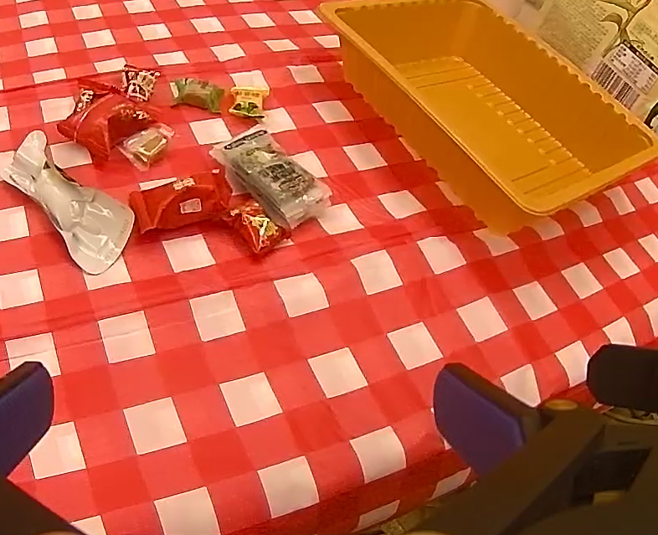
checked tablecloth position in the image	column 261, row 325
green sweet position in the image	column 198, row 95
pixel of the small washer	not in frame
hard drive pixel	no hard drive in view
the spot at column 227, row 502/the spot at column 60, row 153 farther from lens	the spot at column 60, row 153
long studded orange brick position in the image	long studded orange brick not found
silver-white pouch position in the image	column 73, row 212
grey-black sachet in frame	true
